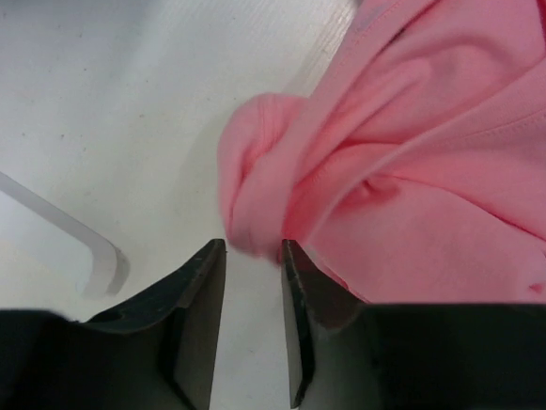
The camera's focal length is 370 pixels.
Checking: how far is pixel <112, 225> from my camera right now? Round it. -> 24 cm.
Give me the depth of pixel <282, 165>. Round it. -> 17 cm.
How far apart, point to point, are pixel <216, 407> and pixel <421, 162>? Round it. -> 20 cm.
